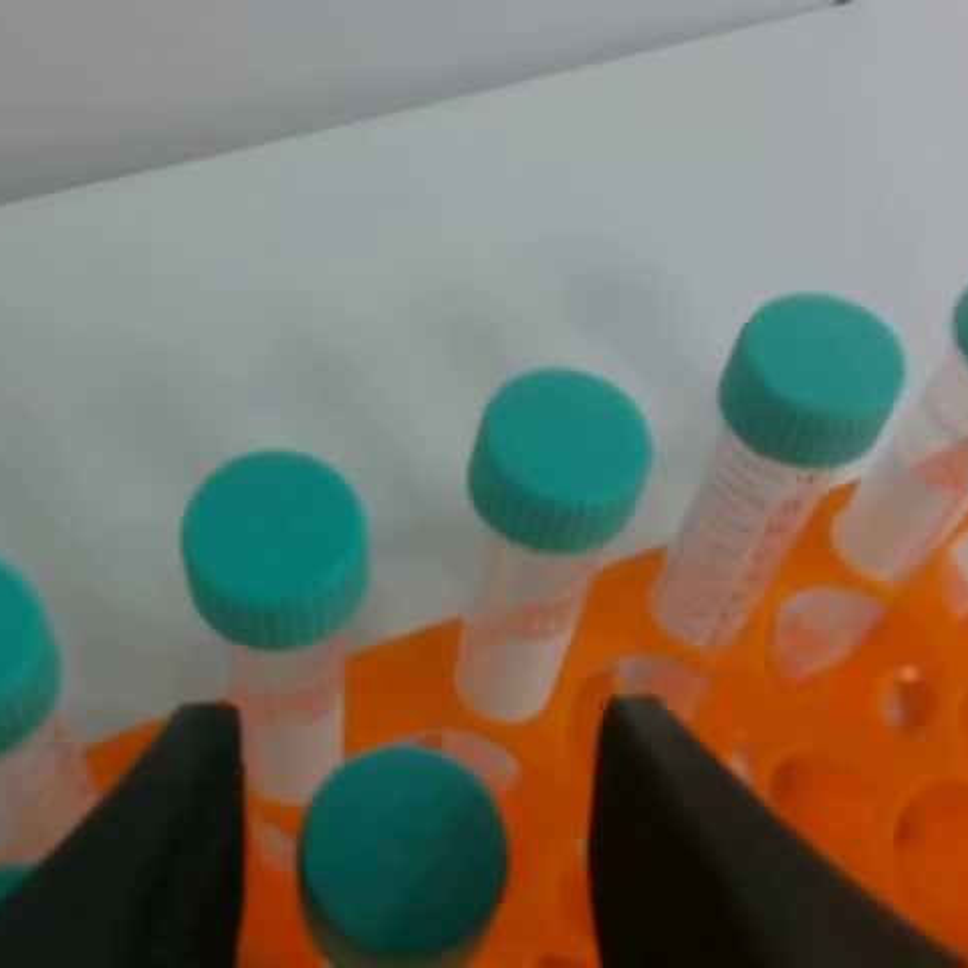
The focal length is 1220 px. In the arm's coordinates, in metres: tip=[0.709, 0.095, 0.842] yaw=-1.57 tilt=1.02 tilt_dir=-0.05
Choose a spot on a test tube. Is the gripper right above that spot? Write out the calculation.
Test tube: at (404, 872)
Where the gripper would land: (422, 789)
Error right in the picture ≈ -0.003 m
Error up in the picture ≈ -0.013 m
Picture right, in the arm's axes = (cos(yaw), sin(yaw)) = (cos(-1.57), sin(-1.57)) = (0.001, -1.000)
Picture up, in the arm's axes = (-sin(yaw), cos(yaw)) = (1.000, 0.001)
Move = error right · picture right + error up · picture up = -0.003 · (0.001, -1.000) + (-0.013) · (1.000, 0.001) = (-0.013, 0.003) m
New position = tip + move = (0.709, 0.095) + (-0.013, 0.003) = (0.696, 0.098) m
Distance to move = √((-0.013)² + 0.003²) = 0.013 m
Lined up (within 0.02 m)? 0.013 < 0.02, so yes
